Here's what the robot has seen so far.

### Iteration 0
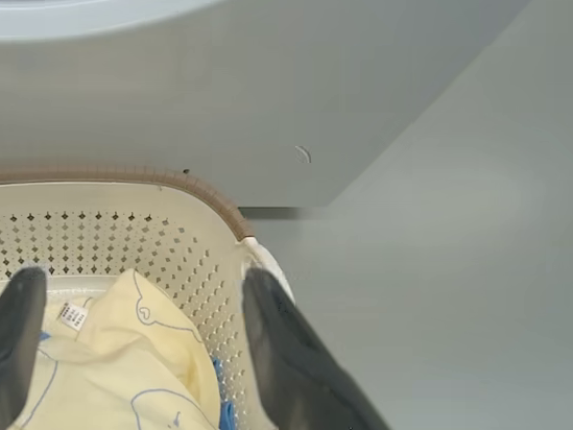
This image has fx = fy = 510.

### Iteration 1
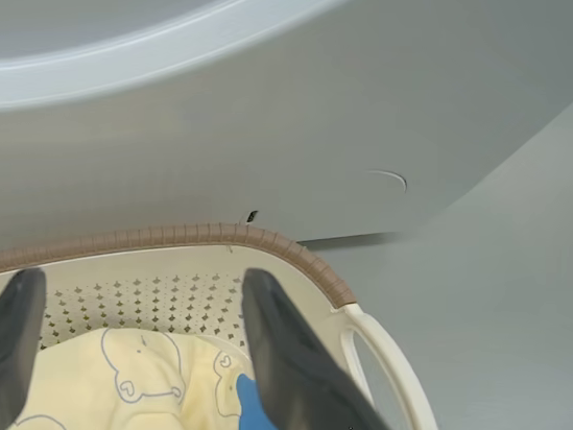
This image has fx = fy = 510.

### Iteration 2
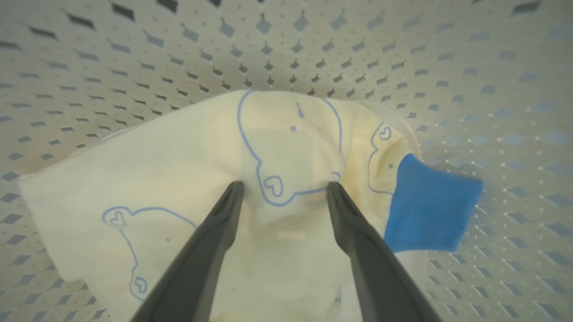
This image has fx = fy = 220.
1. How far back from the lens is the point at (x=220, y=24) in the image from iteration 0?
26.8 centimetres.
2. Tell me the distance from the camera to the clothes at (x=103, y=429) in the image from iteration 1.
28.7 centimetres.
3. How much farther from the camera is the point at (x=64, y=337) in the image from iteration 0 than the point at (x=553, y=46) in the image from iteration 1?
5.4 centimetres.
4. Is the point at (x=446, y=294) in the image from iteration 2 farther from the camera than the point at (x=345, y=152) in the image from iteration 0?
No.
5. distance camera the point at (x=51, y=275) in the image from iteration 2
13.1 centimetres.
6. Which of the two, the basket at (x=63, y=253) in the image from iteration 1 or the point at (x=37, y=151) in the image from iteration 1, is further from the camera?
The basket at (x=63, y=253) in the image from iteration 1.
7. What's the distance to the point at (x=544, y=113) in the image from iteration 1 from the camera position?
32.8 centimetres.
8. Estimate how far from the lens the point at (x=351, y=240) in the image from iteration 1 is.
48.0 centimetres.
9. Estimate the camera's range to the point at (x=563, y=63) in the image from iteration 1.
28.1 centimetres.
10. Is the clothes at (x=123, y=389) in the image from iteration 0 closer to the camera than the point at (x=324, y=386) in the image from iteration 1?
No.
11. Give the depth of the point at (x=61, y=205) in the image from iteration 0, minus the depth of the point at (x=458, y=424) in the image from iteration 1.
-10.3 centimetres.
